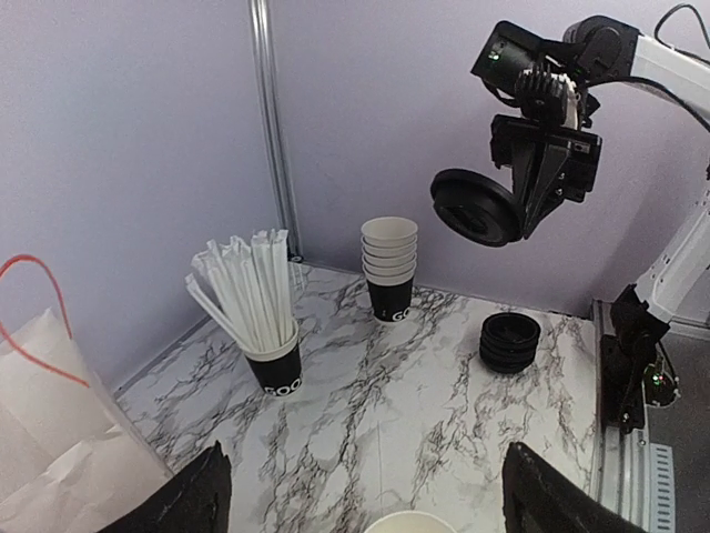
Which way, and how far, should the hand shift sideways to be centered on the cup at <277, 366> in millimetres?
left 115
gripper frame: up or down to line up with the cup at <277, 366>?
down
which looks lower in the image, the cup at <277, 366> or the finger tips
the finger tips
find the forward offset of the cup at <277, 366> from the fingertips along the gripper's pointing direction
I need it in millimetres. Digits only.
324
